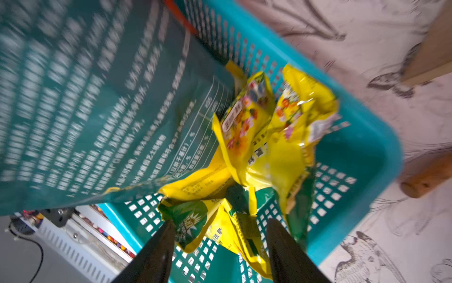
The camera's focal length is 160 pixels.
Input: Need the vertical delta between the gripper's pointing axis and the teal basket seen at [361, 137] in end-effector coordinates. A rough figure will do. Write numbers in words.
Output: Two centimetres up.
Input: How close are the fingertips to the yellow fertilizer bags seen at [246, 137], distance-wise? A rough figure will do. Write numbers in words.
Output: Ten centimetres.
Input: The teal basket seen at [361, 137] — left of the gripper or not? True or false?
Output: False.
